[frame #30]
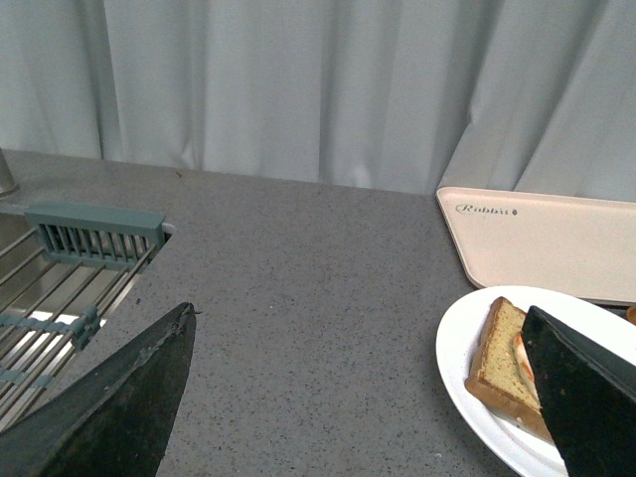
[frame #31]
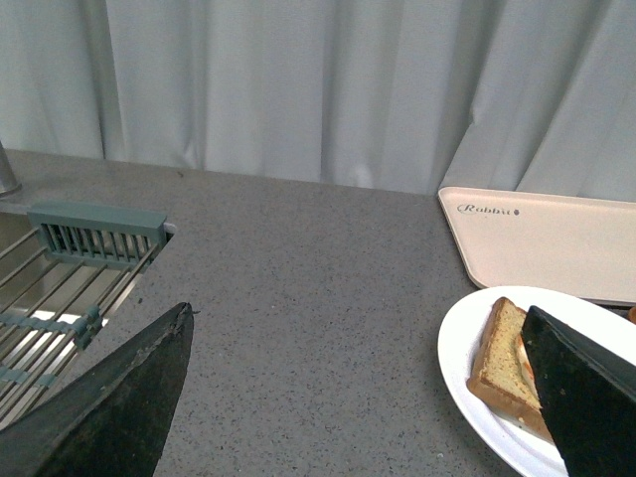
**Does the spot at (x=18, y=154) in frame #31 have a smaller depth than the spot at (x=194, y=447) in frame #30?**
no

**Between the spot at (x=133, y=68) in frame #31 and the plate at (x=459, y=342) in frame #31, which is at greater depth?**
spot at (x=133, y=68) in frame #31

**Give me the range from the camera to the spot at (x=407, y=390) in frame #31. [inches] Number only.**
13.7

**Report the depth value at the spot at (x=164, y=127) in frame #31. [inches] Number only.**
26.7

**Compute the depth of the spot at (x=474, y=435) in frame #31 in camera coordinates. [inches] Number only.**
12.4

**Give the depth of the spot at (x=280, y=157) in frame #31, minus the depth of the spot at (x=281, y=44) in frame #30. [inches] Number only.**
4.1

